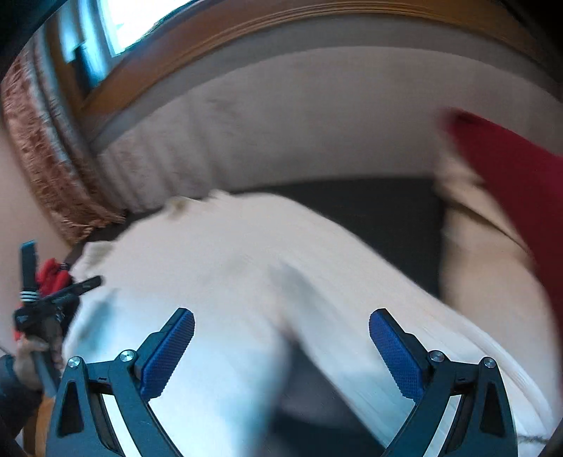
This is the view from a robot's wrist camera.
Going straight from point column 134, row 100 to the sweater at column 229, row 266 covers 48.9cm.
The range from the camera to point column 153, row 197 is 57.7cm.
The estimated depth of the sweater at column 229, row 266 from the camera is 25.1cm.
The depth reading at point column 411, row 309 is 15.7cm.
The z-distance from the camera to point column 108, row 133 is 43.5cm.
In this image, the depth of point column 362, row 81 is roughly 21.9cm.
